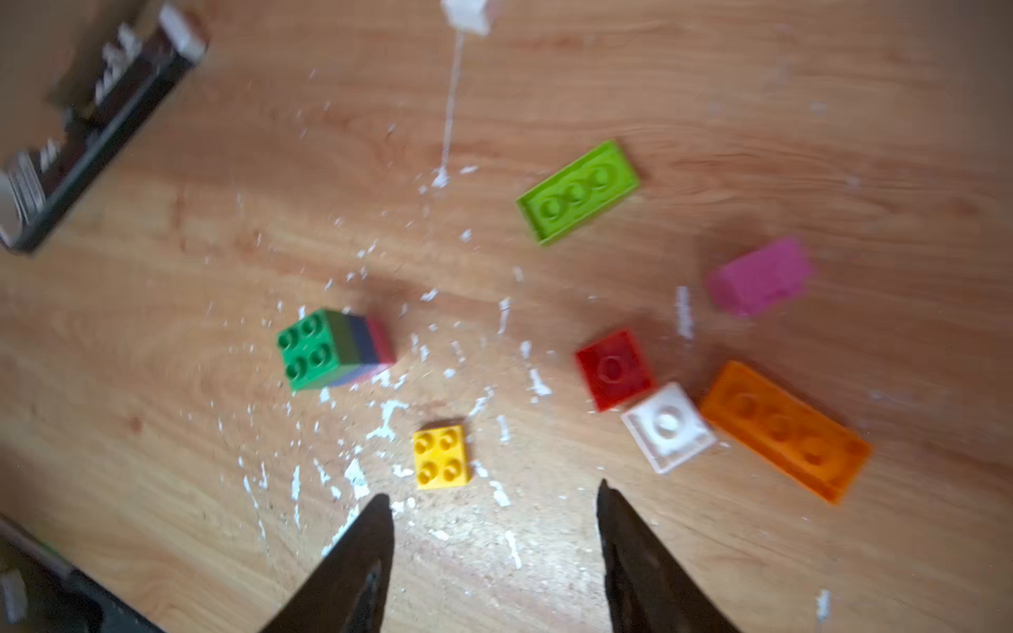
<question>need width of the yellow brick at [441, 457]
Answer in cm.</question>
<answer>3.4 cm</answer>
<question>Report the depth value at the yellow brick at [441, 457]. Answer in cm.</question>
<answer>21.2 cm</answer>
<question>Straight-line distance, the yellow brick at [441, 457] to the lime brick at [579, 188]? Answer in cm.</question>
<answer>17.2 cm</answer>
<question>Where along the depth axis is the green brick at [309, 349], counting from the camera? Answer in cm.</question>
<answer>18.8 cm</answer>
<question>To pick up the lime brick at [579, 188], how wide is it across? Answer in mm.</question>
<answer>34 mm</answer>
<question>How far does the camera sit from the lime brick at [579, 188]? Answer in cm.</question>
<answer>21.4 cm</answer>
